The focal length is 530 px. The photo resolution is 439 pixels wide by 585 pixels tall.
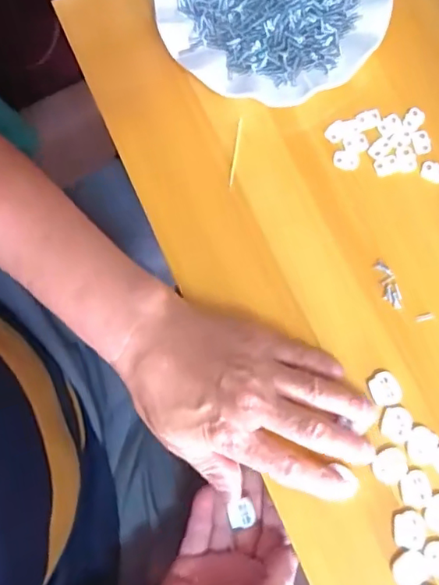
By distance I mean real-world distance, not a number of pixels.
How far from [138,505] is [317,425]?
18.6cm

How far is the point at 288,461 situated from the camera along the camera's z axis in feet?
1.11

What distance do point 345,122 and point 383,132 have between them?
3.1 centimetres

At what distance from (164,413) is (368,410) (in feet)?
0.43

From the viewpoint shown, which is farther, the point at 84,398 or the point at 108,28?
the point at 84,398

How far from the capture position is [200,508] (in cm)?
39.5

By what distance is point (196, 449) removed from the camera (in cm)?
35.0

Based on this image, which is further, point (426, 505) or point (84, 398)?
point (84, 398)

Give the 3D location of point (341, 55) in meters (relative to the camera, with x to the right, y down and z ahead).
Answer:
(0.096, -0.184, 0.387)

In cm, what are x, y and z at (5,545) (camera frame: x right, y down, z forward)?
(-11.6, 13.8, 32.5)

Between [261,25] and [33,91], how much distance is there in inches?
26.79

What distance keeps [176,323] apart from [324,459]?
0.13 meters

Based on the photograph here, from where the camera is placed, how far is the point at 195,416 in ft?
1.10

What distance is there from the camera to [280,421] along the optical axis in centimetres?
33.6

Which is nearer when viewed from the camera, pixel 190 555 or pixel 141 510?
pixel 190 555

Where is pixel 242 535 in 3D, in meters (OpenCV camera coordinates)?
(0.019, 0.174, 0.402)

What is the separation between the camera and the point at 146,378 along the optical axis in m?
0.35

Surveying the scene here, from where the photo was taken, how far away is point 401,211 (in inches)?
15.17

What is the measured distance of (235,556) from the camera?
1.307 feet

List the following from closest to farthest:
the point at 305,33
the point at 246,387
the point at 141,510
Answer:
the point at 246,387, the point at 305,33, the point at 141,510

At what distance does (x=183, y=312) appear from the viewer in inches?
13.96

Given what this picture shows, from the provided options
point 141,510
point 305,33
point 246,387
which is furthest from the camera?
point 141,510

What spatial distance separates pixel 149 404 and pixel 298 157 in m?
0.21
